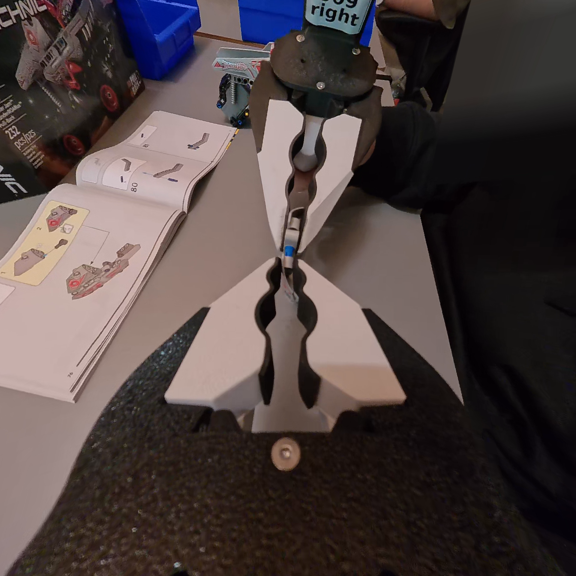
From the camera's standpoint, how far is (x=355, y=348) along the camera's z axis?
7.9 cm

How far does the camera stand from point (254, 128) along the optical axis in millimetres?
158

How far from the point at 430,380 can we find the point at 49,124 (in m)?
0.396

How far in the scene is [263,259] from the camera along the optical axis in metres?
0.253

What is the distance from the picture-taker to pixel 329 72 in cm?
16.6

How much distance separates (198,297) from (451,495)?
0.705 feet

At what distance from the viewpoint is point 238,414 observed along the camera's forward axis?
0.231 ft

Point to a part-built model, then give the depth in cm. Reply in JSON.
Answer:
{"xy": [237, 81], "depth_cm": 31.8}

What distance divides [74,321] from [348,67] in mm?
283

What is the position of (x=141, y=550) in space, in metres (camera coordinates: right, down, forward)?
(-0.023, 0.042, 0.038)

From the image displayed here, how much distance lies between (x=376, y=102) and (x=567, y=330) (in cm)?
22.1

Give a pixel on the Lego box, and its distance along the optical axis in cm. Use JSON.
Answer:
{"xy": [46, 78], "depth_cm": 24.4}

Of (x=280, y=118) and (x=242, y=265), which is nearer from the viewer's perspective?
(x=280, y=118)

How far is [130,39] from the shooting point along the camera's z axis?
1.200 ft

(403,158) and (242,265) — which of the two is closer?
(242,265)

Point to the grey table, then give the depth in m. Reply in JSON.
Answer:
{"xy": [358, 249], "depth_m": 0.275}

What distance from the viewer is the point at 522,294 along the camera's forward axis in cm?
21.1

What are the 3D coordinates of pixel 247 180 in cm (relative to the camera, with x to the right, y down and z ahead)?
(-5.2, -14.0, 31.3)

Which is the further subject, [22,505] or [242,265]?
[242,265]

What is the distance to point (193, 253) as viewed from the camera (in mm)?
248

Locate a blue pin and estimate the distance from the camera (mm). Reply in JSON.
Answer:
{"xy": [288, 250], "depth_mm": 145}

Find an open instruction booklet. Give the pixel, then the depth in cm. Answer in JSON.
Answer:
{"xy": [93, 265], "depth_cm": 22.4}
